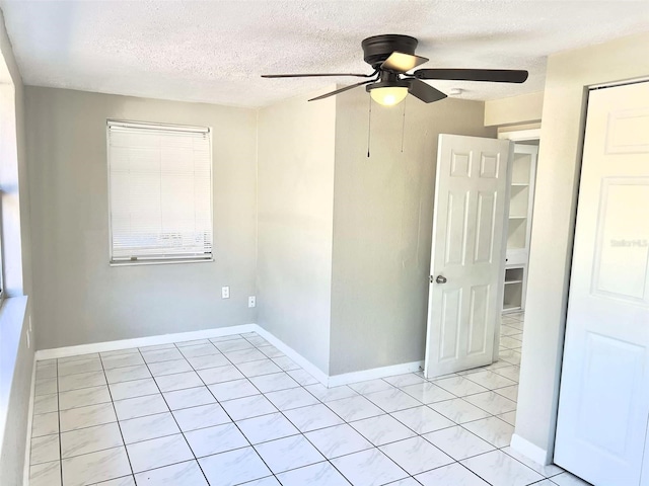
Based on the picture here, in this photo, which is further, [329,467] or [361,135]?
[361,135]

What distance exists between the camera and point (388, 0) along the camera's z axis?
1798 millimetres

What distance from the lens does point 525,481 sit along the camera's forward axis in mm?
2457

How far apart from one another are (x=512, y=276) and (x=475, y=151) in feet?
9.53

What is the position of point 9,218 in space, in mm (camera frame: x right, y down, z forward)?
(-1893, -149, 2832)

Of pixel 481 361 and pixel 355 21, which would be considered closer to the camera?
pixel 355 21

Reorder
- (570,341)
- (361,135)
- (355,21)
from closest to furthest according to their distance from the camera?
(355,21), (570,341), (361,135)

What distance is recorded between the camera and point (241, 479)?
241cm

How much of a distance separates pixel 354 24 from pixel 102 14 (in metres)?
1.10

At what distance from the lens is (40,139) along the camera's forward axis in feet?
12.3

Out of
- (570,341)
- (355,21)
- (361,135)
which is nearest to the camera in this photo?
(355,21)

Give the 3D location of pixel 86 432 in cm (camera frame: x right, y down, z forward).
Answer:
(-142, 113, 281)

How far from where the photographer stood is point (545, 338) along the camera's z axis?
2.60m

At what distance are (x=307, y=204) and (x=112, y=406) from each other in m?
2.00

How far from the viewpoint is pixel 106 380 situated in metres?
3.58

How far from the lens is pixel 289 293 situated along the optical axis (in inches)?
163

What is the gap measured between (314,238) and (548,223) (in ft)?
5.62

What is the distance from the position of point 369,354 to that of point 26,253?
2.60m

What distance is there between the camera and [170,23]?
2.14 metres

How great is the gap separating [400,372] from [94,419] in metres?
2.25

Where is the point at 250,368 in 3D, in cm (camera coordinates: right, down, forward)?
(-61, 104, 390)

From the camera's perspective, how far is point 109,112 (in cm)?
399

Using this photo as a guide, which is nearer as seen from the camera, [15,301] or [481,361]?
[15,301]
